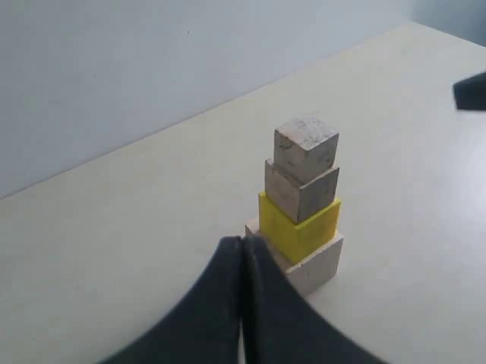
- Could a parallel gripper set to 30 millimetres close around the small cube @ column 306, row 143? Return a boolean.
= false
